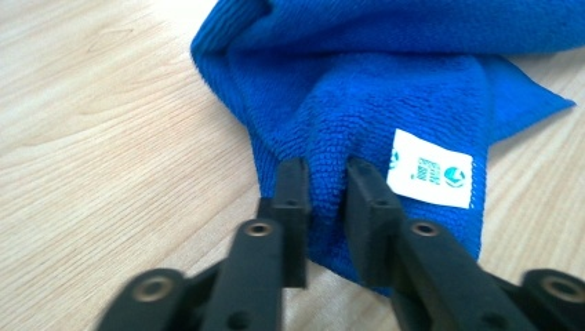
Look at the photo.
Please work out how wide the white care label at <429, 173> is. 25 mm.
